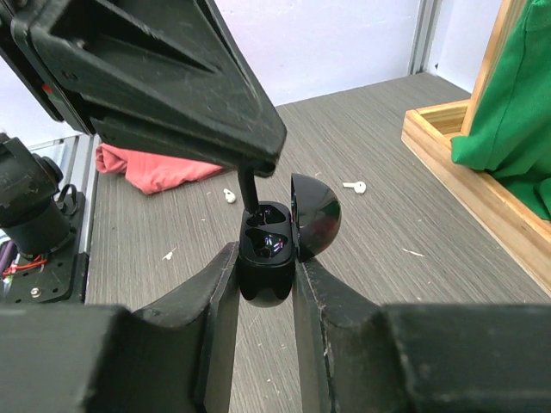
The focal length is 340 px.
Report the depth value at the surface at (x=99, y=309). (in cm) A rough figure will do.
It's 4cm away.
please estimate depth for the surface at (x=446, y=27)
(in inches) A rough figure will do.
It's 28in away.
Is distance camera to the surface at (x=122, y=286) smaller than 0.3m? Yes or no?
no
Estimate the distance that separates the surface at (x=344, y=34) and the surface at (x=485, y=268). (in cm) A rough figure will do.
They're about 55cm apart.
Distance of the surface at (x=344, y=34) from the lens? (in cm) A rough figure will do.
I'd estimate 70cm.
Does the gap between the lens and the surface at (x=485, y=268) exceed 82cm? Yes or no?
no
